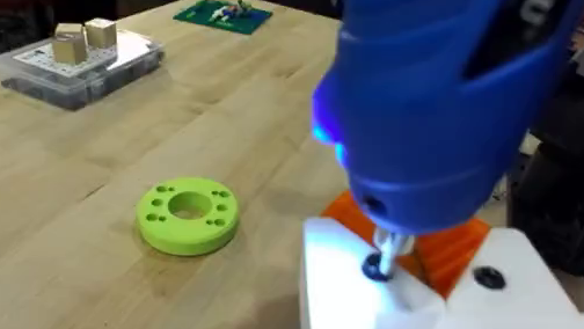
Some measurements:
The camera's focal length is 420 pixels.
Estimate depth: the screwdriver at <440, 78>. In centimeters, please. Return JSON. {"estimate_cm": 9.8}
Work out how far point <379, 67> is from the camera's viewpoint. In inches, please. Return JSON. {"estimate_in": 4.1}
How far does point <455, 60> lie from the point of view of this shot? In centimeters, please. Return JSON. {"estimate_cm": 9.6}
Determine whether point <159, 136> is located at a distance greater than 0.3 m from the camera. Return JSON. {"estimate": true}
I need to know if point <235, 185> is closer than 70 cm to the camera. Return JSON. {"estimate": true}
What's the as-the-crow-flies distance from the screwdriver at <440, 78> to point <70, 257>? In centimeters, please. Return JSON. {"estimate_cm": 33.1}
